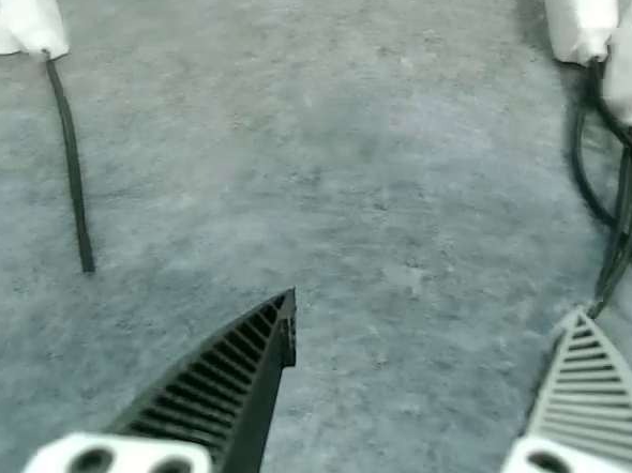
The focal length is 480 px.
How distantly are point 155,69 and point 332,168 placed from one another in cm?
11.5

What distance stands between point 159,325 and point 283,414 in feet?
0.217

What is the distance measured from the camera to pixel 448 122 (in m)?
0.234

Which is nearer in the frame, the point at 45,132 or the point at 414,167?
the point at 414,167

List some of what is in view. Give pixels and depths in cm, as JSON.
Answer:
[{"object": "lone plug", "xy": [20, 13], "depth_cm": 24.8}]

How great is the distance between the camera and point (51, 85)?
264mm

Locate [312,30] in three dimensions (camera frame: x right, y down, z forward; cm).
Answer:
(-0.2, -11.1, 26.1)

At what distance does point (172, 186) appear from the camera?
0.234 m

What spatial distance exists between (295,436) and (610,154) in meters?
0.185

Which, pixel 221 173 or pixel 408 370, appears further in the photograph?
pixel 221 173

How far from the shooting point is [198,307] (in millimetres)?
212

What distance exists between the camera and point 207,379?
9.6 centimetres

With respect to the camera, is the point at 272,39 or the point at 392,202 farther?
the point at 272,39

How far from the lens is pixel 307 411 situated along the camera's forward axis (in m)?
0.193

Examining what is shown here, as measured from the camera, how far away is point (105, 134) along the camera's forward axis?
0.249m

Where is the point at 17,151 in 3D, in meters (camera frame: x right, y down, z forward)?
(-0.153, -0.044, 0.250)

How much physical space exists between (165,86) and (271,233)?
0.104 metres

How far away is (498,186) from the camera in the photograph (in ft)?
0.719
